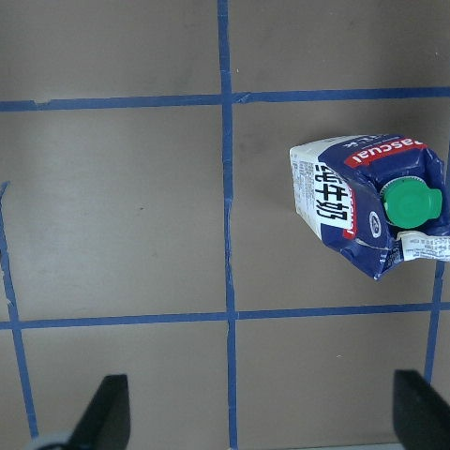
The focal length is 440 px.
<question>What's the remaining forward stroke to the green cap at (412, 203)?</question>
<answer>About 122 millimetres, forward only.</answer>
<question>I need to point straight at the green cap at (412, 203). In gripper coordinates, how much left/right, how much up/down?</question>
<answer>You'd move 105 millimetres right and 58 millimetres up.</answer>
